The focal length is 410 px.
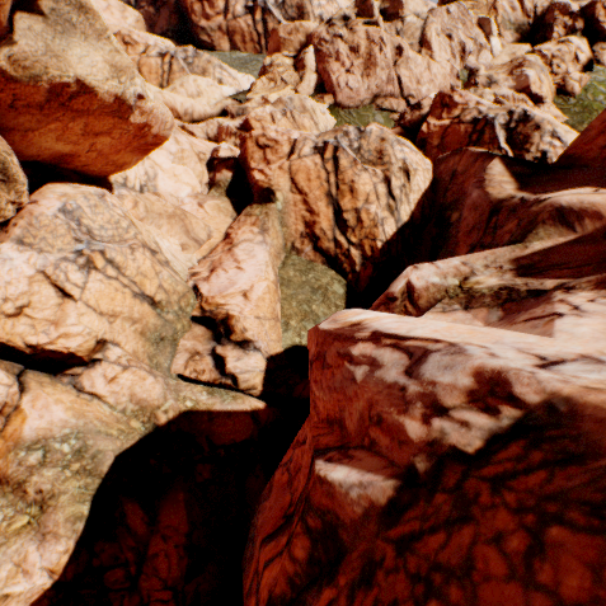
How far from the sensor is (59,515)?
1096cm

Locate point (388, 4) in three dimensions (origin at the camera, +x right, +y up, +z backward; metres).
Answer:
(7.98, 27.18, -38.03)

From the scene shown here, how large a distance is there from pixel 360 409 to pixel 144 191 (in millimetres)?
19143

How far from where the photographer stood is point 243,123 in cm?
3067

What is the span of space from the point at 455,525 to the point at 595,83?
175 ft

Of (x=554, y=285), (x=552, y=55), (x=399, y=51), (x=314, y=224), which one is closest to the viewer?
(x=554, y=285)

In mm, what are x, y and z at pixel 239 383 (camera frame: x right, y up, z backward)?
(-2464, -3243, -16399)

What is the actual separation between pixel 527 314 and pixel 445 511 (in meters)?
7.29

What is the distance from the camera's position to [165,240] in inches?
798

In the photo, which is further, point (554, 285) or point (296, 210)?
point (296, 210)

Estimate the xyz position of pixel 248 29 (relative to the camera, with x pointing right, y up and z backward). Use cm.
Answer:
(-1016, 5313, -8350)

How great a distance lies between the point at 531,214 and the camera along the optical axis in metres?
14.8

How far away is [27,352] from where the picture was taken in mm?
12838

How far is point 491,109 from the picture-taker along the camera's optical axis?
93.5 ft

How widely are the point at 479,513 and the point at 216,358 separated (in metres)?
14.4

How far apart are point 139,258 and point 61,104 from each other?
209 inches

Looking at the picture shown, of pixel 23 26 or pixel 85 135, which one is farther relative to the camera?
pixel 85 135

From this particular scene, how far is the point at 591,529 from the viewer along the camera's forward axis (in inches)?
113

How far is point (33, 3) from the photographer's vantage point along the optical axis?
12344mm

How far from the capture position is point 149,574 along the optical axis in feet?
35.7

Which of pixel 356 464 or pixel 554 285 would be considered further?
pixel 554 285

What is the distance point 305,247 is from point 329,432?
1726 cm

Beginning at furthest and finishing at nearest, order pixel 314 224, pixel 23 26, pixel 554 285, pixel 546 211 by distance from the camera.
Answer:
pixel 314 224 > pixel 546 211 > pixel 23 26 > pixel 554 285
